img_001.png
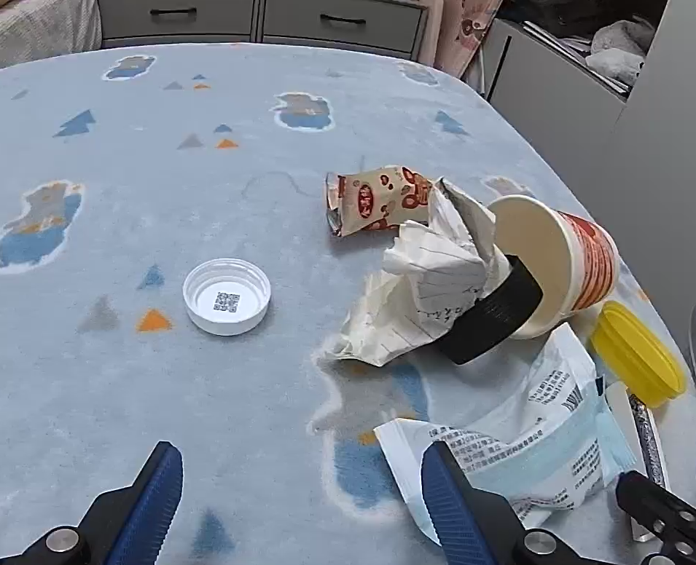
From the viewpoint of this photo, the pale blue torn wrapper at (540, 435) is 144 millimetres away.
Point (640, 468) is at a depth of 171 millimetres.
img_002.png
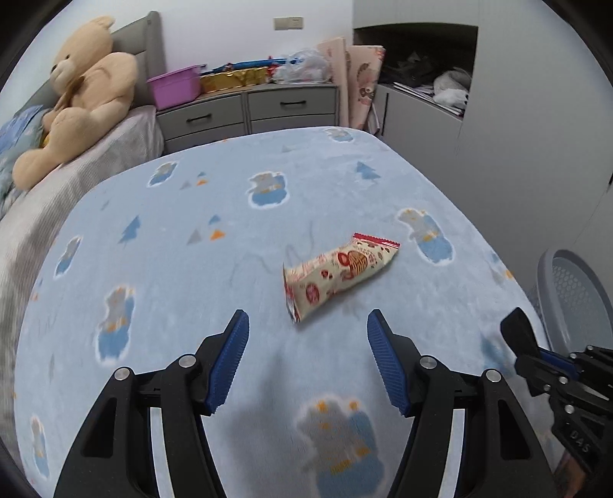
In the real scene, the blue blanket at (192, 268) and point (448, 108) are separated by 939 millimetres, point to point.
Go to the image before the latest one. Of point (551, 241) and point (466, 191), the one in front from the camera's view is point (551, 241).
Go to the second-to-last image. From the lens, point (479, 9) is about 1176 millimetres away.
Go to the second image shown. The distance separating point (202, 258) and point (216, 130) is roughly 1058 millimetres.
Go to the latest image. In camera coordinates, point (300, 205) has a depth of 272 millimetres.
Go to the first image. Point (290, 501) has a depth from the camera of 148 millimetres.
